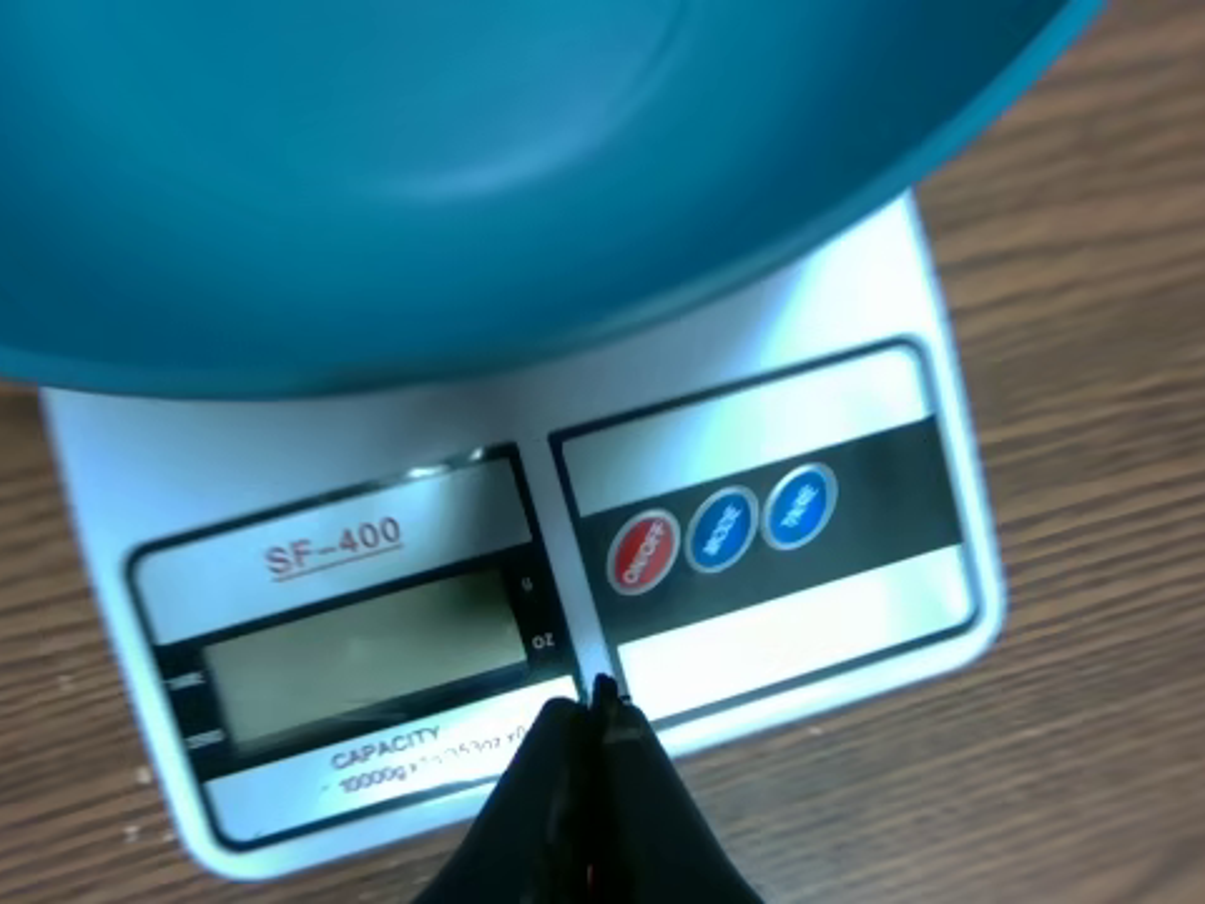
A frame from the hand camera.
longest extent of the display located at [330, 666]: 5.2 cm.
the display located at [330, 666] width: 2.1 cm.
farther target (the white scale located at [676, 513], the blue bowl located at [217, 199]): The white scale.
the display located at [330, 666] → the blue bowl located at [217, 199] length: 7.7 cm.
distance camera to the display located at [330, 666]: 14.0 cm.
